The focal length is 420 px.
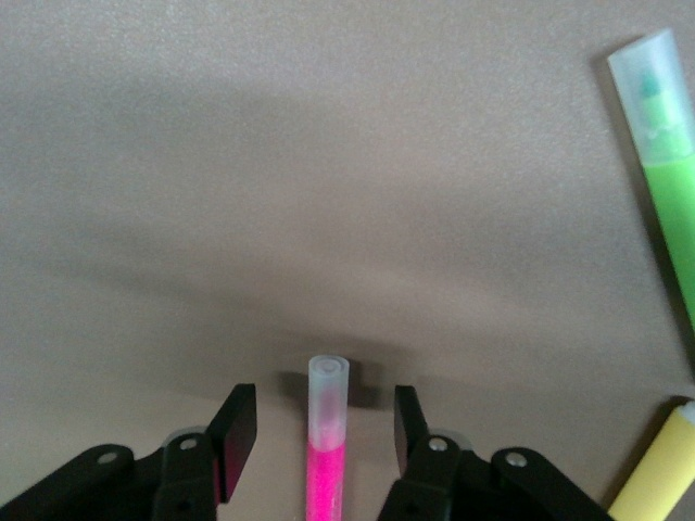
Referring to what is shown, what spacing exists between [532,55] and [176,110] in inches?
4.51

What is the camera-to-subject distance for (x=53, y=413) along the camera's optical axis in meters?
0.187

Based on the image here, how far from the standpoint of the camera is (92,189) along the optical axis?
151 millimetres

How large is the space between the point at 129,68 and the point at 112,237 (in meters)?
0.060

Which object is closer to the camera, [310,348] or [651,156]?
[651,156]

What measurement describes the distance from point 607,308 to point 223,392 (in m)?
0.153

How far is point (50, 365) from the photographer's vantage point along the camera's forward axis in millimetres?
178

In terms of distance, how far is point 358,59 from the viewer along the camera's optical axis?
0.427 feet

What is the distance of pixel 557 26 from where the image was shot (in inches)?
4.85

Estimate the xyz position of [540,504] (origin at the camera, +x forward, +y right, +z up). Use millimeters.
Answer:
(90, 41, -52)

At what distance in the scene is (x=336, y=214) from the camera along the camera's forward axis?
147mm

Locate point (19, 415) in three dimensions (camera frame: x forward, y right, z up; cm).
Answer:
(18.9, -15.0, -6.8)

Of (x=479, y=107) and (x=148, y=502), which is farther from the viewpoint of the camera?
(x=479, y=107)

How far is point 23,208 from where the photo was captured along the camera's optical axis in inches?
6.13

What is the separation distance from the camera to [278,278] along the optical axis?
15.7 centimetres

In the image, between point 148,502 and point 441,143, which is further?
point 441,143

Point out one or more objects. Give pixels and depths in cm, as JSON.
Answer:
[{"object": "pink marker", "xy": [325, 445], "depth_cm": 16.7}]

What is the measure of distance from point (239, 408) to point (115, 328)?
2.73 inches
